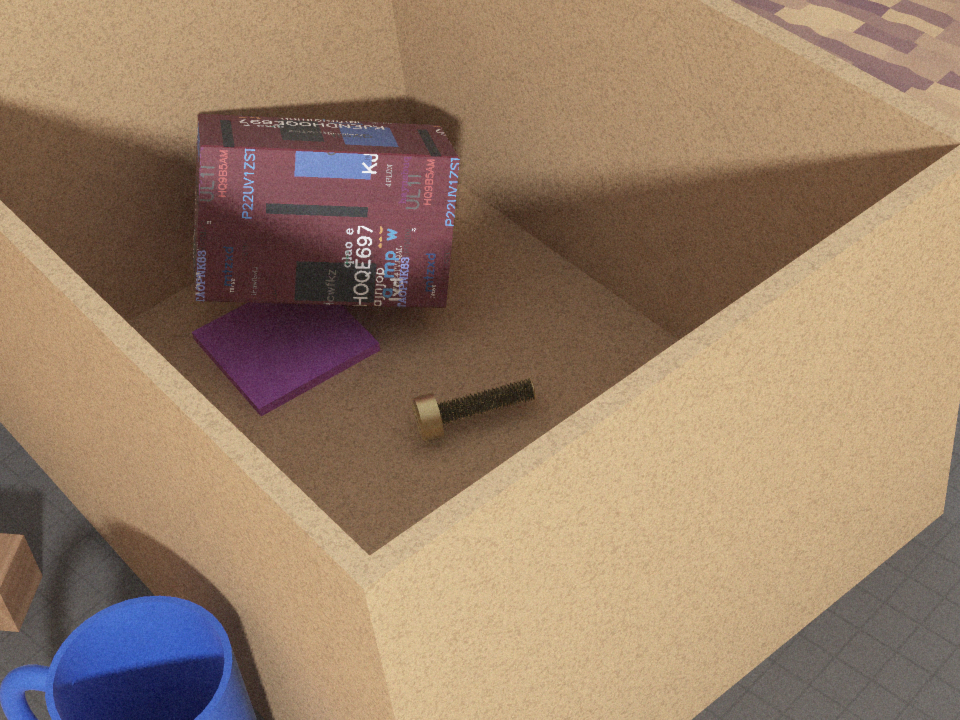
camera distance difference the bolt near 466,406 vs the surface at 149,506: 139 mm.
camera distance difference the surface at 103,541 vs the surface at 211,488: 226 mm.
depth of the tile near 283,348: 911 mm.
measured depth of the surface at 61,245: 889 mm.
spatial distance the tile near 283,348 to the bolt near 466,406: 115 mm.
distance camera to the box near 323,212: 865 mm.
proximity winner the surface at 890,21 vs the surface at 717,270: The surface at 717,270.
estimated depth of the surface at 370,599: 534 mm.
